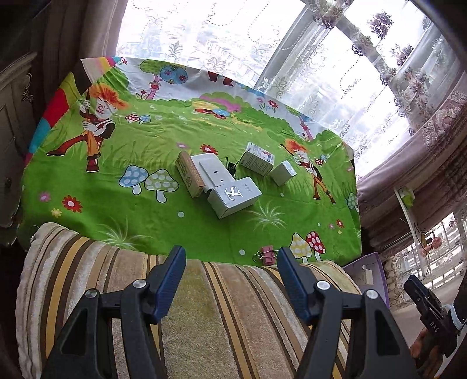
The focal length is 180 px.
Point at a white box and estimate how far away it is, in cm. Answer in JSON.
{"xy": [229, 198], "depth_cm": 28.1}
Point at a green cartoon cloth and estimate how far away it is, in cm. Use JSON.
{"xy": [102, 175], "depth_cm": 24.2}
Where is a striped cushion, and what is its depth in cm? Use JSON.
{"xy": [231, 323], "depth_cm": 13.2}
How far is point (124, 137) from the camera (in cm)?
30.6
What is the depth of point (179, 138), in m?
0.363
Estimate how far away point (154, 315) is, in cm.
6.0
